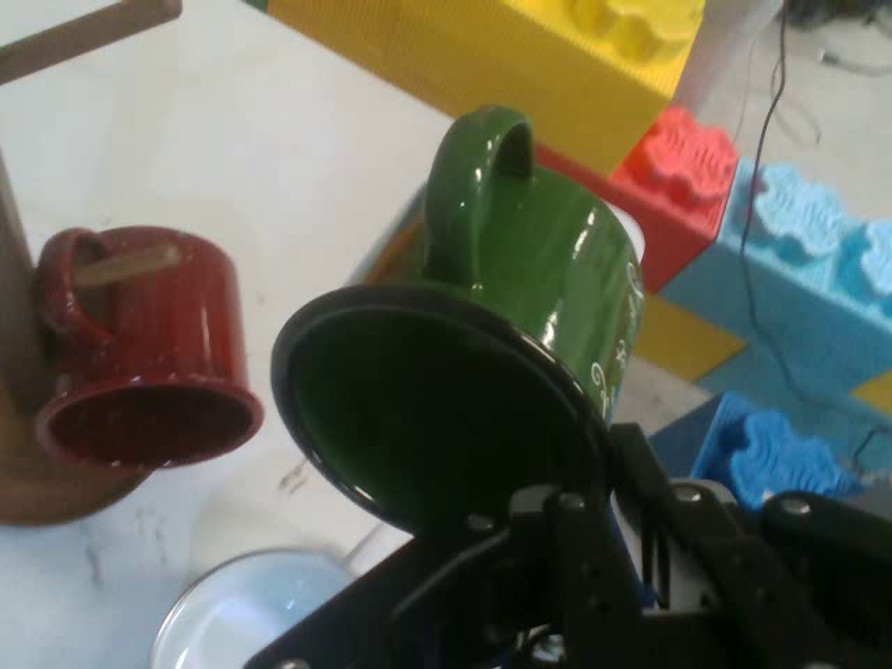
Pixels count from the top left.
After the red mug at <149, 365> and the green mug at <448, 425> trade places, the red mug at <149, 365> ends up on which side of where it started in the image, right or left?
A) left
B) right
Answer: B
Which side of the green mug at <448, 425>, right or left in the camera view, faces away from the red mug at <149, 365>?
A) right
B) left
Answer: A
